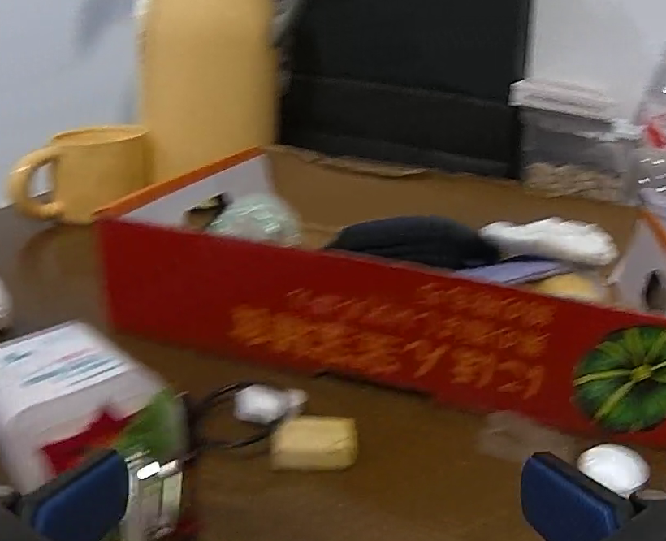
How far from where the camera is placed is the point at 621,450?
24.3cm

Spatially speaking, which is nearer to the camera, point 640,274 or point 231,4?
point 640,274

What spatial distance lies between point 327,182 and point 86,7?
0.644 meters

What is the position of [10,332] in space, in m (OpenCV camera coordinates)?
(-0.195, 0.035, 0.328)

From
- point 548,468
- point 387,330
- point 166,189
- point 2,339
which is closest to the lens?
point 548,468

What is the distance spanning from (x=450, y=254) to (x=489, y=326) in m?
0.049

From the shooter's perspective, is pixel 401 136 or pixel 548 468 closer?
pixel 548 468

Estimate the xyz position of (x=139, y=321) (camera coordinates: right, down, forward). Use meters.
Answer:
(-0.109, 0.028, 0.329)

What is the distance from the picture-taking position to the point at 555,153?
554 mm

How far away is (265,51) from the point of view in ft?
1.809

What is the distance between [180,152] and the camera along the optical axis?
552 mm

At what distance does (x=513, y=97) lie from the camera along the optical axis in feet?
1.716

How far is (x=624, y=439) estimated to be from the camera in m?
0.264

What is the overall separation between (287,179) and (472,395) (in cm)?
29.2

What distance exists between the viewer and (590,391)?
261mm

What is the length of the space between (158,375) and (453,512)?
163 mm

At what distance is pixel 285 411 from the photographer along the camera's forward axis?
26.0 centimetres
